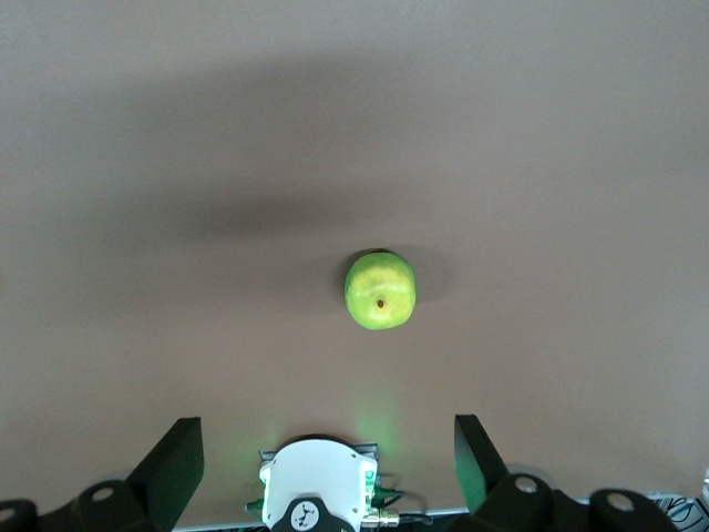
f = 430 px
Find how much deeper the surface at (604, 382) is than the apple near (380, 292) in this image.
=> 15.8 centimetres more distance.
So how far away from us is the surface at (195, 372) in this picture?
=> Roughly 58.2 centimetres.
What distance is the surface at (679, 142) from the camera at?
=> I'd say 41.8 centimetres.
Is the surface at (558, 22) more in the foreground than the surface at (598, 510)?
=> no
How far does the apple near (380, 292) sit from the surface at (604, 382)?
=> About 38.4 centimetres apart.
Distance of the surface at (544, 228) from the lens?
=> About 46.8 centimetres.
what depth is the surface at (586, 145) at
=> Estimated at 42.0 centimetres.
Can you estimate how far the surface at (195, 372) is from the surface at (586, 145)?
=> Best guess: 54.4 centimetres.
